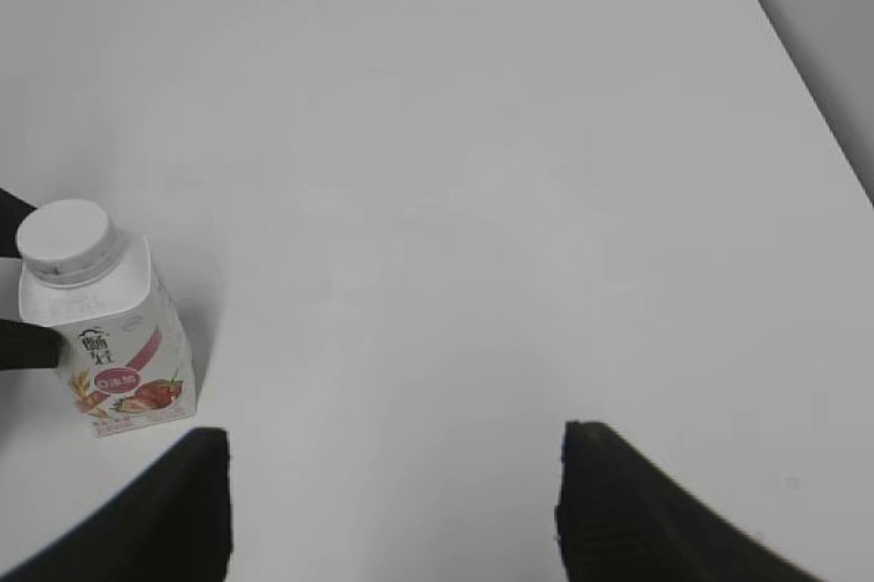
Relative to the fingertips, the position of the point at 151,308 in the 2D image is higher.
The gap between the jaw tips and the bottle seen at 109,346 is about 24.4 centimetres.
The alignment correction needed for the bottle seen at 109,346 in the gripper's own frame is 12.6 centimetres to the left and 7.0 centimetres down.
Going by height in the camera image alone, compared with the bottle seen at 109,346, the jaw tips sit lower.
